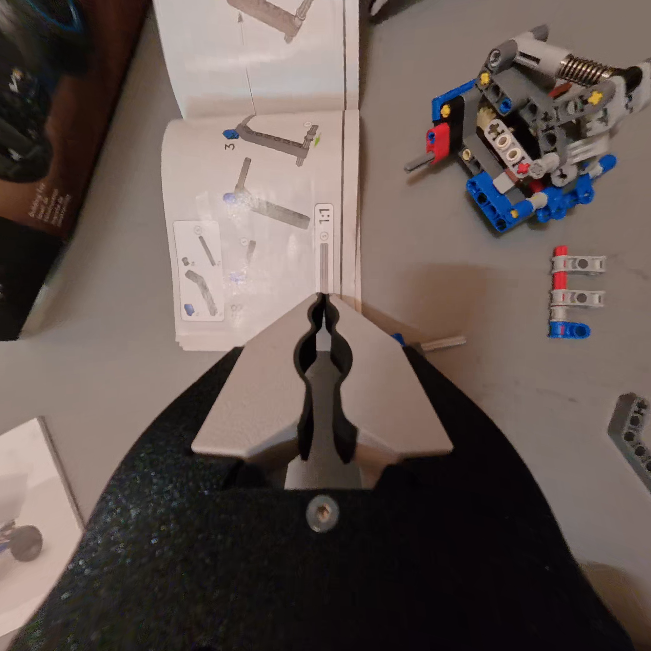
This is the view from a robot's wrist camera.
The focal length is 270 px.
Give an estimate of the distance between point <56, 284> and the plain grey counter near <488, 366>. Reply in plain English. They're about 25.7 cm apart.
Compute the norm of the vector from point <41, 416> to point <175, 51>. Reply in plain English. roughly 22.1 cm
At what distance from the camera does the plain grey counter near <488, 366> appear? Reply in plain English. The plain grey counter near <488, 366> sits about 14.5 cm away.
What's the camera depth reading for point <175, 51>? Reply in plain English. The camera is 14.7 cm from point <175, 51>.
